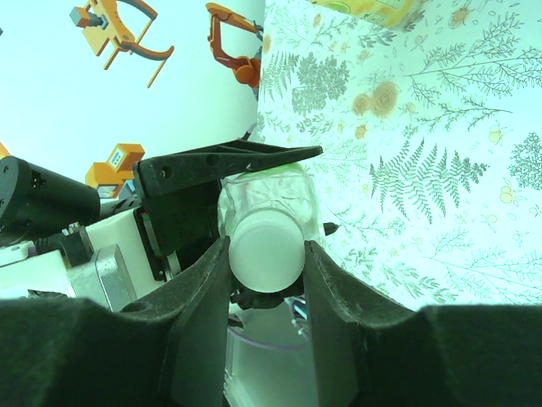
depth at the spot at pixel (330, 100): 0.529 m
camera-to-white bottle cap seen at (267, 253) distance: 0.135 m
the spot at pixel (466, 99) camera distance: 0.343 m
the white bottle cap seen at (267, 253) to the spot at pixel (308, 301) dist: 0.025 m
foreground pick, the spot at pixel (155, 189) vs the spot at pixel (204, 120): the spot at pixel (155, 189)
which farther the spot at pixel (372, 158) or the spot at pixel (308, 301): the spot at pixel (372, 158)
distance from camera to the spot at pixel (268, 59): 0.699 m
